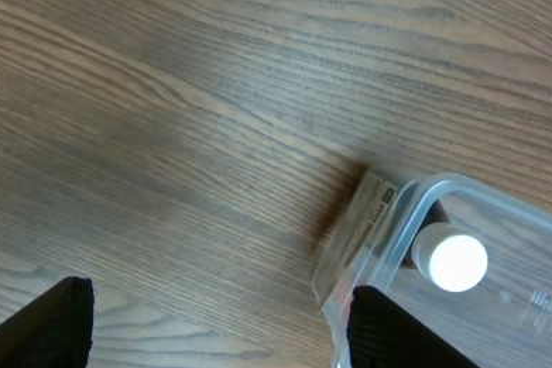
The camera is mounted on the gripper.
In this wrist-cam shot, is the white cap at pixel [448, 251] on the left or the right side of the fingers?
right
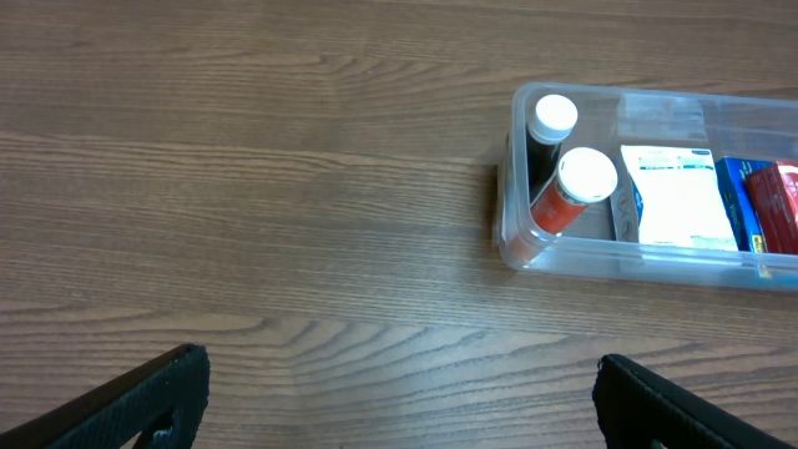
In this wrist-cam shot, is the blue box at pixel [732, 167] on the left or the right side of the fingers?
right
